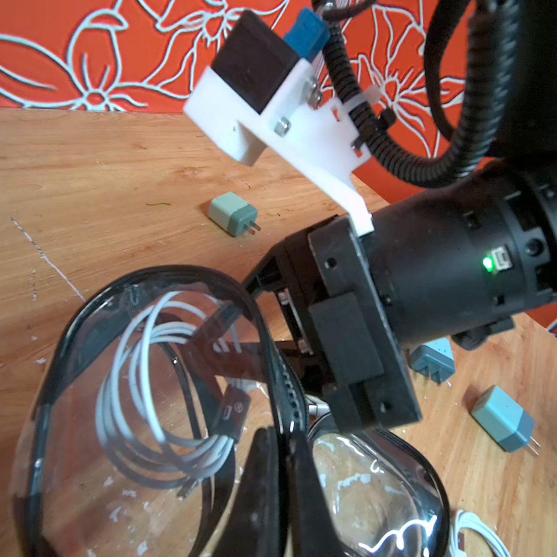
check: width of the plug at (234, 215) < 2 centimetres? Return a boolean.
false
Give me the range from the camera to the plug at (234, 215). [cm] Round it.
about 36 centimetres
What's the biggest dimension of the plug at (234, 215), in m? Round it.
about 0.06 metres
